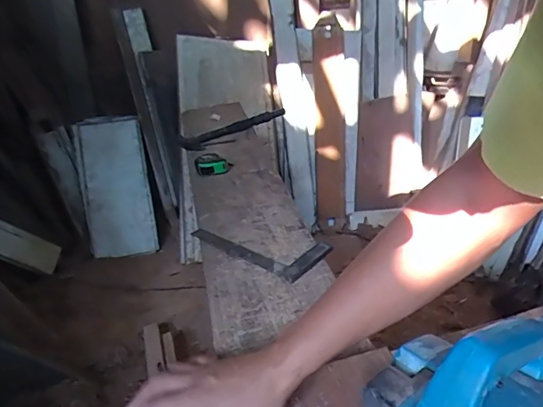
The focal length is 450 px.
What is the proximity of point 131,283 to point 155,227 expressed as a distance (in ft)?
0.92

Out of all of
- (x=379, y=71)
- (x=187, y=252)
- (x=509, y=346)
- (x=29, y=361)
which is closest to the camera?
(x=509, y=346)

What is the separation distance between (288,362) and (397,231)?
0.17 m

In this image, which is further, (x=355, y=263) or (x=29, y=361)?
(x=29, y=361)

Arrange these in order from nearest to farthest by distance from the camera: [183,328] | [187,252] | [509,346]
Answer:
1. [509,346]
2. [183,328]
3. [187,252]

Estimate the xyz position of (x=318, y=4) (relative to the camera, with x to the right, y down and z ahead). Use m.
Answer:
(0.205, -0.869, 1.959)

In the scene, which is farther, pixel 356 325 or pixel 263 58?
pixel 263 58

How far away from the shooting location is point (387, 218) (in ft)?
6.89

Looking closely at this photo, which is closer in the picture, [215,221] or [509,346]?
[509,346]

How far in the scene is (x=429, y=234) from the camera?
41.5 cm

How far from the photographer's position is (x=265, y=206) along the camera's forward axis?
0.90 metres

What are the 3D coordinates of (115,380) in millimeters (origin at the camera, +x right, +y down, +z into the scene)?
(-406, 463, 1172)

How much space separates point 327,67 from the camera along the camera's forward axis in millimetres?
1894

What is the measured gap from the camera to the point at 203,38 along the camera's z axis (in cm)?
204.3

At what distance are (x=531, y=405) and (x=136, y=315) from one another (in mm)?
1314

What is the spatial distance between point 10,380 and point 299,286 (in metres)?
0.76

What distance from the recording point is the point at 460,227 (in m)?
0.41

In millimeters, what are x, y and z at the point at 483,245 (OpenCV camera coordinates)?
(194, 38, 413)

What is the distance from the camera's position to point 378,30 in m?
1.97

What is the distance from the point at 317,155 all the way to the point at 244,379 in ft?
5.38

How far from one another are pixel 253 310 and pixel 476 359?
0.38 meters

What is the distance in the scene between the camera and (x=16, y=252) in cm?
165.4

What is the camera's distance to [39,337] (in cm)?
133.4
